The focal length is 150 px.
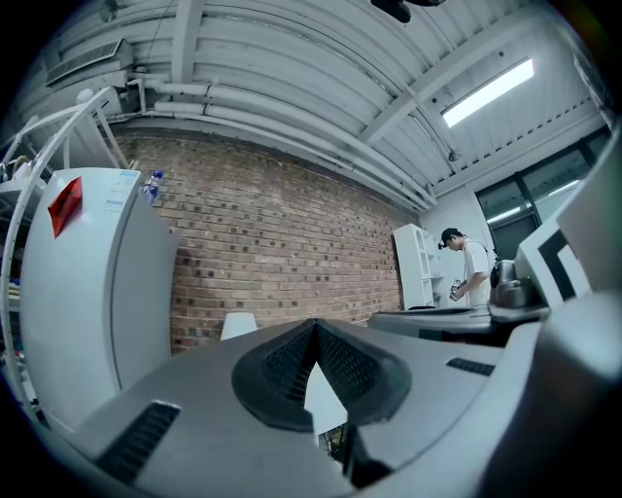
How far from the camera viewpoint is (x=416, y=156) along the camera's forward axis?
1.608 metres

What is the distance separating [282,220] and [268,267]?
371mm

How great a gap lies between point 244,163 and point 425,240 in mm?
2180

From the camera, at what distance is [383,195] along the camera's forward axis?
1.949m

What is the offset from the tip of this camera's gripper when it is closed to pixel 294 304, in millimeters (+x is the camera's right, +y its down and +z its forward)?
(-129, 341, 841)

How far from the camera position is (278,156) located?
4.042 feet

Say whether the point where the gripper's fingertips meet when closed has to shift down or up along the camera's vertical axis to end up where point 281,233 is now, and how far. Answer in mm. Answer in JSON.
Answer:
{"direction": "up", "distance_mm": 145}

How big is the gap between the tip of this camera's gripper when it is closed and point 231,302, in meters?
0.864

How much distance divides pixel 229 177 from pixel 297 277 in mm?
901

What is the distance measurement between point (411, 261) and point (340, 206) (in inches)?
38.60

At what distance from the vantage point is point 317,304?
3.367 feet

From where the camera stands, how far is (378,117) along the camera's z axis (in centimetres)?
114.3

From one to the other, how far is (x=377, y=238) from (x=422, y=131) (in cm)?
144.9

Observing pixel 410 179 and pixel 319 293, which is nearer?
pixel 319 293

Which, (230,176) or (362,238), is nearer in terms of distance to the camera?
(230,176)

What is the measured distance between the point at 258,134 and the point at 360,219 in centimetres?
132.7

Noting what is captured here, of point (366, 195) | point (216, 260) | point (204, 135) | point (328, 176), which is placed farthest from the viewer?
point (366, 195)

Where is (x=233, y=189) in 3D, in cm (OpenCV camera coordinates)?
(-57.3, -41.6, 95.1)

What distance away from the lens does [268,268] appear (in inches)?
36.79

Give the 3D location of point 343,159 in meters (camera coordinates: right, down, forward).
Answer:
(0.320, -0.916, 1.389)

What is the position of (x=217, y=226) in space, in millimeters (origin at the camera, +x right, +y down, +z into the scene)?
(-612, -131, 841)

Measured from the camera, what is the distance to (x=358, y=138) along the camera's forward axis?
1.419 m

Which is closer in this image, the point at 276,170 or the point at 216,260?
the point at 216,260

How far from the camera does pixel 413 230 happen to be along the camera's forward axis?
1469mm

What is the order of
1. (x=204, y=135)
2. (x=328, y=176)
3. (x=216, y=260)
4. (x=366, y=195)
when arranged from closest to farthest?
(x=216, y=260) < (x=204, y=135) < (x=328, y=176) < (x=366, y=195)

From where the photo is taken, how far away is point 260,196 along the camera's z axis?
104.0 centimetres

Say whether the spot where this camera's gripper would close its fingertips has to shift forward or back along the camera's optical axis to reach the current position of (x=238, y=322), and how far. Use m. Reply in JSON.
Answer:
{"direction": "forward", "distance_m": 0.500}
